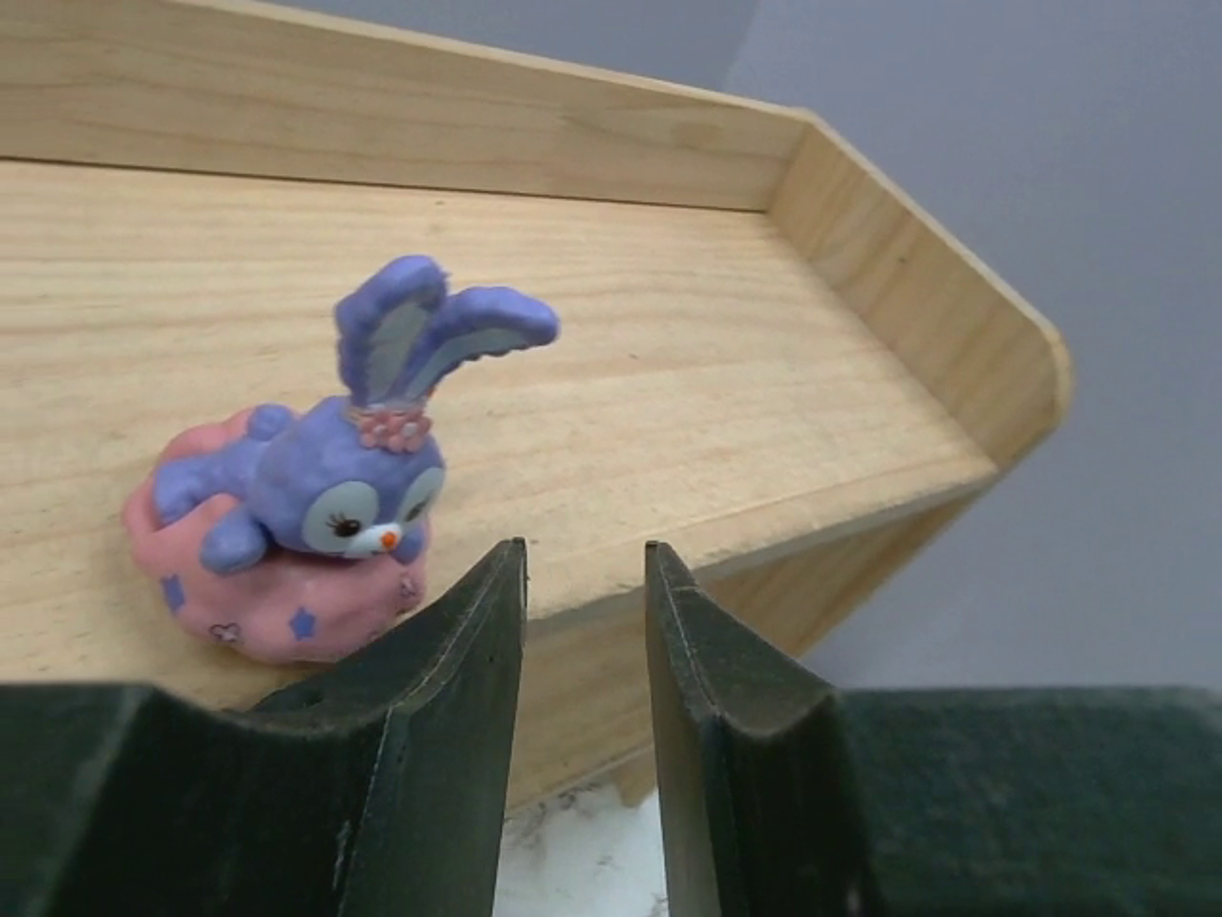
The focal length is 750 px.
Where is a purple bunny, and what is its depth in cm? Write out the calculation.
Position in the image: (340, 478)
Endpoints: (221, 574), (524, 296)
Apparent span = sqrt((524 - 221)**2 + (574 - 296)**2) = 411 px
Actual span ~ 6.9 cm
Depth = focal length * actual span / apparent span = 750 * 6.9 / 411 = 12.6 cm
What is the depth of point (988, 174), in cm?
53.9
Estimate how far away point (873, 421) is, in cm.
30.4
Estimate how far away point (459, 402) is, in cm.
22.2
